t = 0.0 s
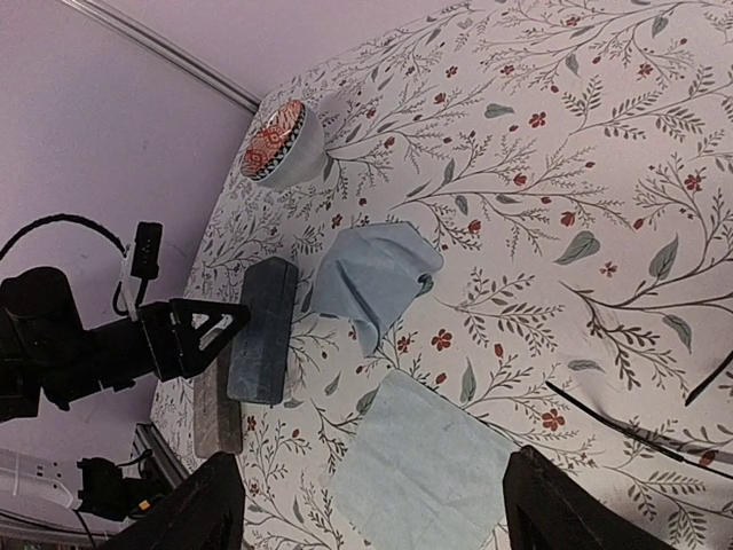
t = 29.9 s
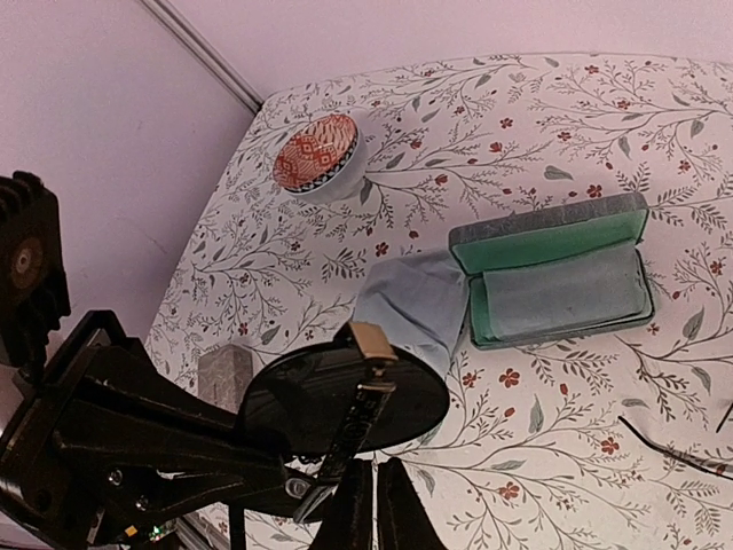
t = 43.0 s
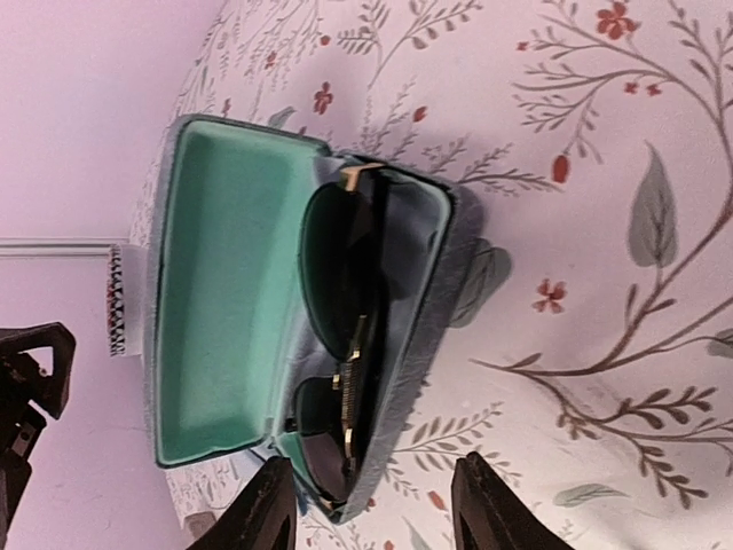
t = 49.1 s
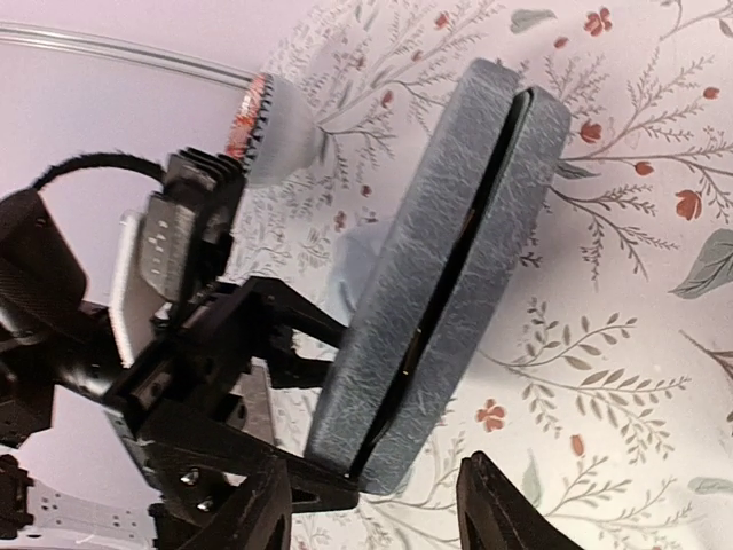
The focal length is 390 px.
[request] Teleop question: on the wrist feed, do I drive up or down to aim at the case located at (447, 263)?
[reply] up
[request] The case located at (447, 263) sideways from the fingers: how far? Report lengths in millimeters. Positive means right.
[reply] 23
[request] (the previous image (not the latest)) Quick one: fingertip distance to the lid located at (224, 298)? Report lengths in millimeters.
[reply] 96
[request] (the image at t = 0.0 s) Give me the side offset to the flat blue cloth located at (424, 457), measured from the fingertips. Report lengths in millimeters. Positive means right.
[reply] 40
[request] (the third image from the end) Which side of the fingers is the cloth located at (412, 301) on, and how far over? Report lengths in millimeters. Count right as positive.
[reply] 43
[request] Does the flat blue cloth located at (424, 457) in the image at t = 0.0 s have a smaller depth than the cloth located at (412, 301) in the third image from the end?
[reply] Yes.
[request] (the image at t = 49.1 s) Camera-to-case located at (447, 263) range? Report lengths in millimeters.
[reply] 119
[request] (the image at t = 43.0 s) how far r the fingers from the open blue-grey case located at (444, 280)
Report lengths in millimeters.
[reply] 62
